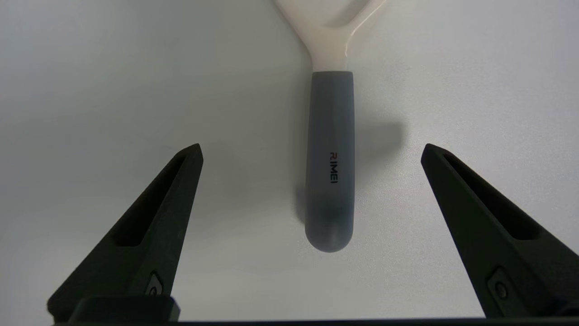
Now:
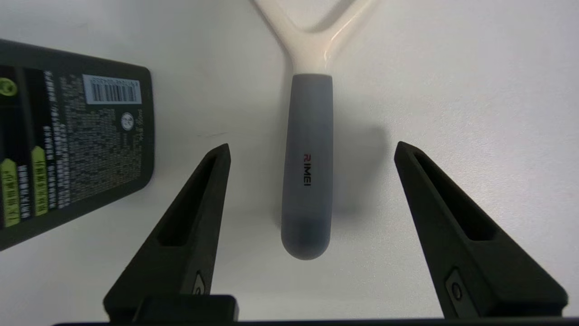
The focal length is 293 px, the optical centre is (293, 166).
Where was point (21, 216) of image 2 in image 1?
out of view
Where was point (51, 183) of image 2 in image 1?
out of view
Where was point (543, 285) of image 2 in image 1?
on the gripper
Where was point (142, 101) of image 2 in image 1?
out of view
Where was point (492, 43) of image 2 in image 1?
out of view
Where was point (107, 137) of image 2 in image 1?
out of view
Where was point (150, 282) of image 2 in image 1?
on the gripper
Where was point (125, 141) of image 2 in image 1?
out of view
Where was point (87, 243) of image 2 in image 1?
out of view
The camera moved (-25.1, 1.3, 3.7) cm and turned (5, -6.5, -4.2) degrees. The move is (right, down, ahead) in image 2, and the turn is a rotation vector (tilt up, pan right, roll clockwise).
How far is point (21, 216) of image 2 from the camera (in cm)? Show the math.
Match in image 1: out of view, so can't triangulate
Estimated depth ~ 9.2 cm
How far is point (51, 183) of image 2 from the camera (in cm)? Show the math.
Match in image 1: out of view, so can't triangulate
Estimated depth ~ 9.9 cm
